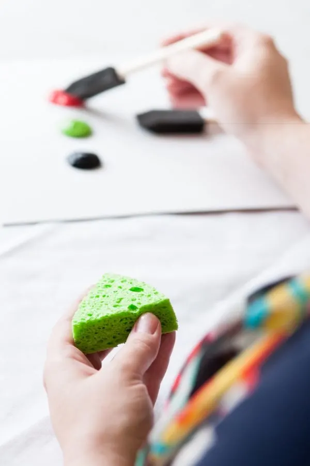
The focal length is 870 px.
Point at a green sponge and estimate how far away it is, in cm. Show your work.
Location: (118, 312)
Edge pixels: (72, 329), (163, 295)
Size in pixels = sqrt((163 - 72)**2 + (329 - 295)**2) = 97 px
Actual size ~ 5.1 cm
Depth = focal length * actual size / size in pixels = 870 * 5.1 / 97 = 45.7 cm
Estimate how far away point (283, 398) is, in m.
0.345
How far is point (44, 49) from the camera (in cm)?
74.1
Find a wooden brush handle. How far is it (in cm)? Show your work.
Location: (171, 50)
Edge pixels: (117, 72), (221, 32)
Size in pixels = sqrt((221 - 117)**2 + (72 - 32)**2) = 111 px
Actual size ~ 8.6 cm
Depth = focal length * actual size / size in pixels = 870 * 8.6 / 111 = 67.4 cm
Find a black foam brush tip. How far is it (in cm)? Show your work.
Location: (172, 122)
Edge pixels: (137, 120), (205, 123)
Size in pixels = sqrt((205 - 137)**2 + (123 - 120)**2) = 68 px
Actual size ~ 5.1 cm
Depth = focal length * actual size / size in pixels = 870 * 5.1 / 68 = 65.2 cm
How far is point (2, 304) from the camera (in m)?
0.507
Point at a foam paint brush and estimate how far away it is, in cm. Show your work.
Location: (129, 67)
Edge pixels: (53, 102), (220, 32)
Size in pixels = sqrt((220 - 53)**2 + (102 - 32)**2) = 181 px
Actual size ~ 14.0 cm
Depth = focal length * actual size / size in pixels = 870 * 14.0 / 181 = 67.3 cm
